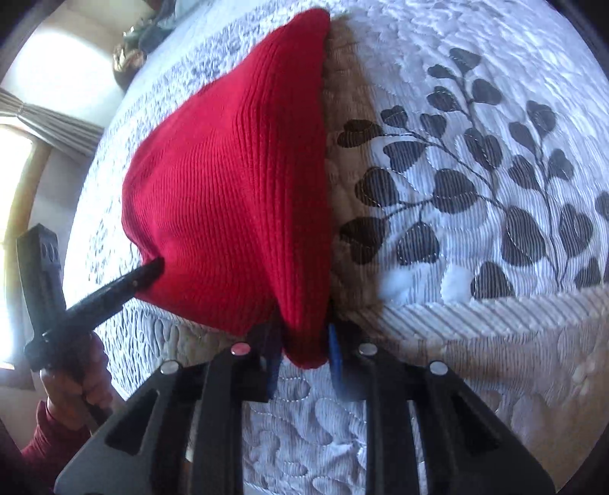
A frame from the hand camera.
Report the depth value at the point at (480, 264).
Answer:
Around 8.6 centimetres
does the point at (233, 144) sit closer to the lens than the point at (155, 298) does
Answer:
Yes
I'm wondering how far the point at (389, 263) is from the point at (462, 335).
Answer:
Around 5.0 centimetres
